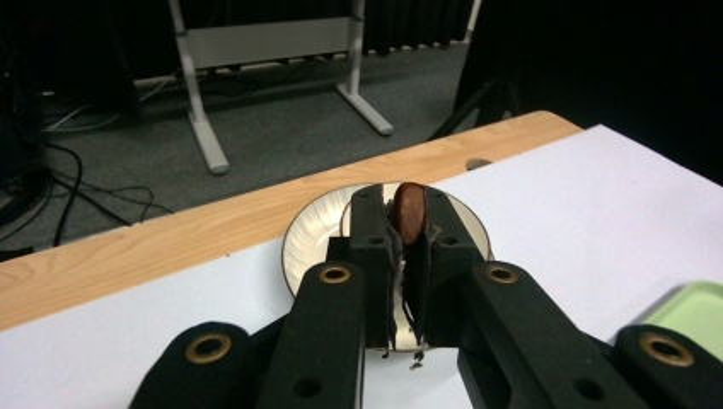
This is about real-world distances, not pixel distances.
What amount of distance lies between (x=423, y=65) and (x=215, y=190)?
1.586 m

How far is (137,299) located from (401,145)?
1.418 meters

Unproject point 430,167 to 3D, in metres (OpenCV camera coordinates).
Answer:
(0.093, -0.050, 0.499)

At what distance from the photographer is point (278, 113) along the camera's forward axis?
1.742m

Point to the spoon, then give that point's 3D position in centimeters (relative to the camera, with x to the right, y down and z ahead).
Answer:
(410, 210), at (1.2, 0.1, 9.2)

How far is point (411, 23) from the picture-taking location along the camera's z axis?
230.1cm

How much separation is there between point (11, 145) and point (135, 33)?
0.807 meters

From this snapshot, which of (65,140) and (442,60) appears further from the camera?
(442,60)

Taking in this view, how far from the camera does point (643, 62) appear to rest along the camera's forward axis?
3.162 feet

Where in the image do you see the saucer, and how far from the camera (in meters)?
(309,239), 0.336 meters

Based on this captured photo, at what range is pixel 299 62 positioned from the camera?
7.201ft

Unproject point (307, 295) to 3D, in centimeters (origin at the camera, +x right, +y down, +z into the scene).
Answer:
(-1.0, 1.7, 6.8)

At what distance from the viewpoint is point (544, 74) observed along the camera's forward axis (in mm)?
1308

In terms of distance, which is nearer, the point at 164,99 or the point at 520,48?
the point at 520,48

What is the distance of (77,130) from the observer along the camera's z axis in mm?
1516

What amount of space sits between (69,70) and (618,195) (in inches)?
71.98

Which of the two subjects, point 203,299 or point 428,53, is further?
point 428,53

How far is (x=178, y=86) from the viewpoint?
185.9 centimetres

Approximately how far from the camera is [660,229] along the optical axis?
0.419 meters
